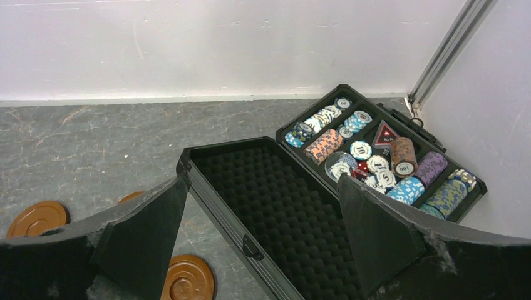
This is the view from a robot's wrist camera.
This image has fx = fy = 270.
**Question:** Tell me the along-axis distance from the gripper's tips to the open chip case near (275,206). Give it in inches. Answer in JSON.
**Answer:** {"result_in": 4.3}

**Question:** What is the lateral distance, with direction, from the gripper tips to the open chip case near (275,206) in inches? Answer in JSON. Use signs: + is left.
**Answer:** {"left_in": -0.7}

